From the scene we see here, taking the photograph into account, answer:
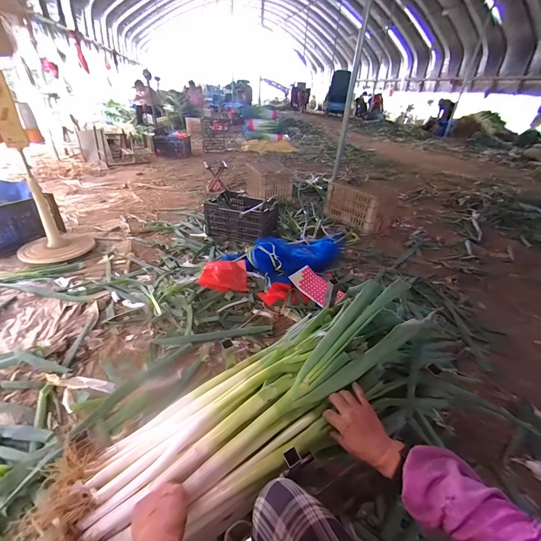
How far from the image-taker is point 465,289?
1686 mm

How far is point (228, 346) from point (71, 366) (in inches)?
31.09

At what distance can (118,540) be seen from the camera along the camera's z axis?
466 mm

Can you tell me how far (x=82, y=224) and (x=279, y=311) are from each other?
67.26 inches

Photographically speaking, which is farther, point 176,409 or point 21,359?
point 21,359

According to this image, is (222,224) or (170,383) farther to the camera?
(222,224)

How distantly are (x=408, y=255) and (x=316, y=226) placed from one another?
72.2 centimetres

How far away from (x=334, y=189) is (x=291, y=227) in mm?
546

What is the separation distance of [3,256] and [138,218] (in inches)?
33.56

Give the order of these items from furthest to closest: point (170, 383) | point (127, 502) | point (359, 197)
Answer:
point (359, 197) → point (170, 383) → point (127, 502)

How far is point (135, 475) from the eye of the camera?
0.509m

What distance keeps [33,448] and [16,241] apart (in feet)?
4.551

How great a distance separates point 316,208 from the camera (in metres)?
2.443

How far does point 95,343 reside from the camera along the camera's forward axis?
3.831 feet

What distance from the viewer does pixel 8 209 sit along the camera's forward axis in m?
1.603

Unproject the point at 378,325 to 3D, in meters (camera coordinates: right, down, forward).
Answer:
(0.261, 0.134, 0.672)

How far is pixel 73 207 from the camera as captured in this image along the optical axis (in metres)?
2.335

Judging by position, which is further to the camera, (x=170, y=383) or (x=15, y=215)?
(x=15, y=215)

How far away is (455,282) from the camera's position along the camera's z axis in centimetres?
175.0

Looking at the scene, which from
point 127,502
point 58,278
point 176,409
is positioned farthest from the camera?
point 58,278

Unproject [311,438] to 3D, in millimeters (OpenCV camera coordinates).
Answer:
(81, 333, 551)

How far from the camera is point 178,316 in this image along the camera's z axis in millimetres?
1279

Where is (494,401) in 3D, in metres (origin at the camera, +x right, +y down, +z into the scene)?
(0.838, 0.492, 1.038)
